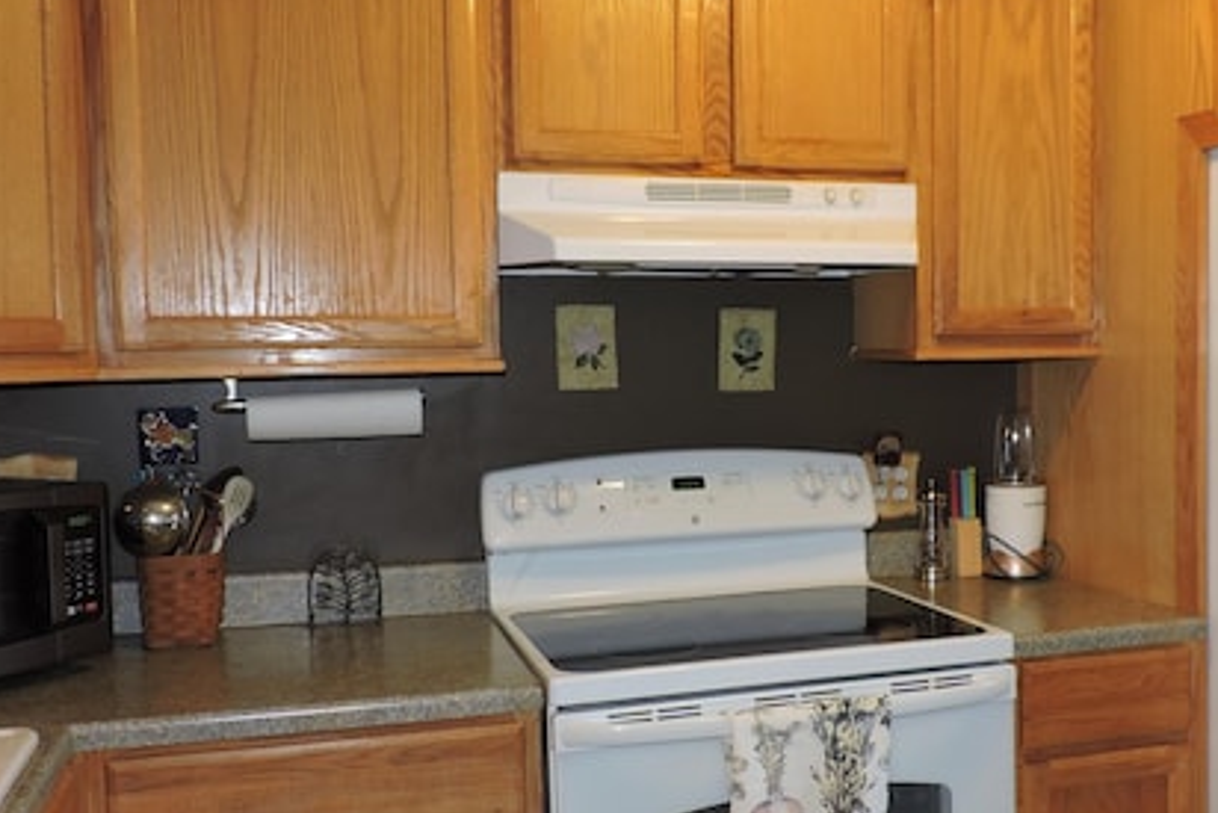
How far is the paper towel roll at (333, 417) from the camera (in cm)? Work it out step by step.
Endpoints: (244, 419), (424, 412)
Actual size ≈ 32.1 cm
Apparent size = √((424 − 244)² + (419 − 412)²) = 180 px
Focal length ≈ 1350 px
Distance from the camera = focal length × actual size / apparent size = 1350 × 32.1 / 180 = 240.8 cm
